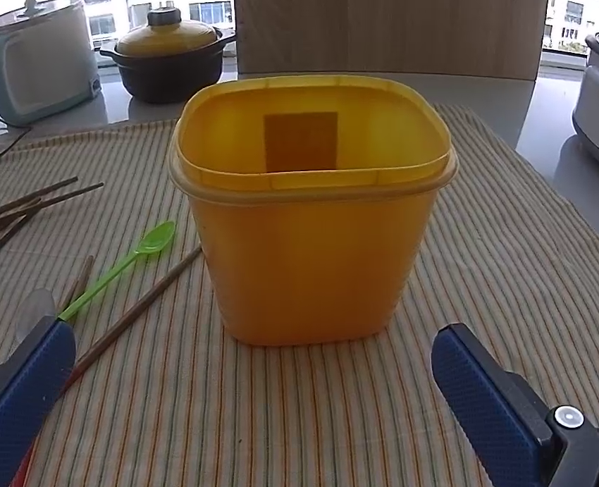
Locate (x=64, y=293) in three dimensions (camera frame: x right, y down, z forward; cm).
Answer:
(-18.3, 4.4, 30.5)

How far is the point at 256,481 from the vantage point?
0.214m

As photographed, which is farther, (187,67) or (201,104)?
(187,67)

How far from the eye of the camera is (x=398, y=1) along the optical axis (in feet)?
1.947

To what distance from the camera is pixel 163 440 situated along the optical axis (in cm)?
22.9

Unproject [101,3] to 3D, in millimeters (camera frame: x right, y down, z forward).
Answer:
(-348, -424, 627)

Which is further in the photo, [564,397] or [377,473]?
[564,397]

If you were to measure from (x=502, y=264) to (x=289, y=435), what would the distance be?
0.225 metres

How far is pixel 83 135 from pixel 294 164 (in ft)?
1.065

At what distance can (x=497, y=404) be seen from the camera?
0.079 metres

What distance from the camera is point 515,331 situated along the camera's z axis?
0.291m

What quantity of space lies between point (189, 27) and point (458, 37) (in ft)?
1.441

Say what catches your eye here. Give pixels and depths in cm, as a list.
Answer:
- upright yellow container (309,239): 20.5 cm

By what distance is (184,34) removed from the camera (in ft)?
1.712

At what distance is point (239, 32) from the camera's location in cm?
60.3

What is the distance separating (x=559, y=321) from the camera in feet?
0.974

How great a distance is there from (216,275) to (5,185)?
1.096 ft

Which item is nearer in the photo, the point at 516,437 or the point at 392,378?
the point at 516,437
